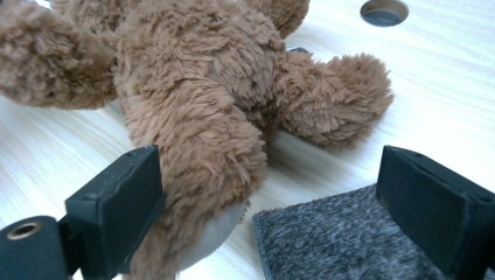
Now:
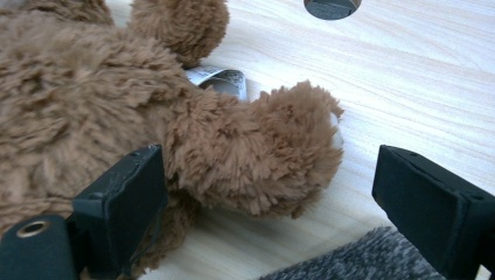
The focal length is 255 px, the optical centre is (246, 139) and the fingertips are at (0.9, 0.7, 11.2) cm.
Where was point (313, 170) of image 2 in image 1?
[373, 103]
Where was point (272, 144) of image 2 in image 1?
[346, 82]
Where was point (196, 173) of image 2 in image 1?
[292, 94]
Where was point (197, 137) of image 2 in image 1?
[294, 73]
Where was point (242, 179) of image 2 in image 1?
[322, 103]
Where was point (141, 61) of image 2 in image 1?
[260, 21]
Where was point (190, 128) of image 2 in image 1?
[290, 67]
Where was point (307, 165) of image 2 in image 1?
[370, 97]
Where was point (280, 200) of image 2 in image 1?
[346, 123]
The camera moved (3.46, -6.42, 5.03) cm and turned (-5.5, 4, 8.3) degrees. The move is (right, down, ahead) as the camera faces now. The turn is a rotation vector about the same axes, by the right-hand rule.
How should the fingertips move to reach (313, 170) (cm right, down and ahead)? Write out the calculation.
Same point in image 1: (373, 103)
Lens distortion: small
With the camera's turn undone = (373, 103) rotated by (5.5, -4, -8.3) degrees = (346, 63)
Shift in y = 63 - 170 = -107 px
Pixels from centre = 63 - 139 = -76 px
Depth = (focal length · move down - pixels from centre · move ahead) / shift = (255 · (-6.42) - (-76) · 5.03) / (-107) = (-1637.1 - (-382.28)) / (-107) = -1254.82 / (-107) = 11.7 cm
Right of the camera = (x - centre x) · depth / focal length = (313 - 246) · 11.7 / 255 = 3.1 cm
Down from the camera = (y - centre y) · depth / focal length = (170 - 139) · 11.7 / 255 = 1.4 cm
From the fingertips = (right, down, depth) - fingertips = (3.1, 1.4, 11.7) - (0.9, 0.7, 11.2) = (2.2, 0.7, 0.5) cm
If I closed now, would that point be between the fingertips? maybe
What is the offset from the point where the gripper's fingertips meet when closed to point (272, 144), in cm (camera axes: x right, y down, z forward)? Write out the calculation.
Same point in image 1: (346, 82)
Lens distortion: small
With the camera's turn undone = (346, 82) rotated by (5.5, -4, -8.3) degrees = (318, 45)
Shift in y = 45 - 144 = -99 px
Pixels from centre = 45 - 139 = -94 px
Depth = (focal length · move down - pixels from centre · move ahead) / shift = (255 · (-6.42) - (-94) · 5.03) / (-99) = (-1637.1 - (-472.82)) / (-99) = -1164.28 / (-99) = 11.8 cm
Right of the camera = (x - centre x) · depth / focal length = (272 - 246) · 11.8 / 255 = 1.2 cm
Down from the camera = (y - centre y) · depth / focal length = (144 - 139) · 11.8 / 255 = 0.2 cm
From the fingertips = (right, down, depth) - fingertips = (1.2, 0.2, 11.8) - (0.9, 0.7, 11.2) = (0.3, -0.5, 0.6) cm
If I closed now, would that point be between the fingertips? maybe
